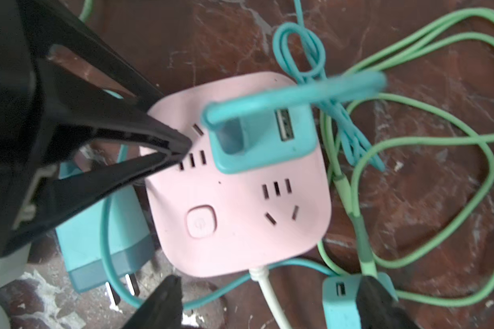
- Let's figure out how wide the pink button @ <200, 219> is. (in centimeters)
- About 1.6 centimeters.
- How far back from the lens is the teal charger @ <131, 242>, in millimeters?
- Estimated at 153 millimeters.
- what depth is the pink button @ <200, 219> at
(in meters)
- Somewhere near 0.146 meters.
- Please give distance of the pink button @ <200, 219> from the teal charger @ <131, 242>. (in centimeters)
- It's about 4.4 centimeters.
